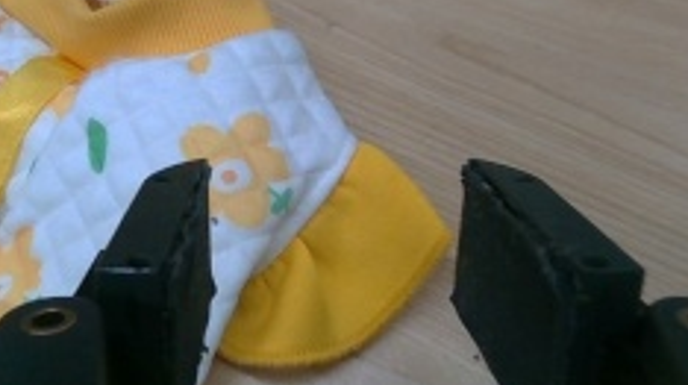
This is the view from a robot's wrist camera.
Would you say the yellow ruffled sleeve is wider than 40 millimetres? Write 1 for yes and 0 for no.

0

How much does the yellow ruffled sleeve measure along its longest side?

56 millimetres

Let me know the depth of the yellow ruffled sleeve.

154 millimetres

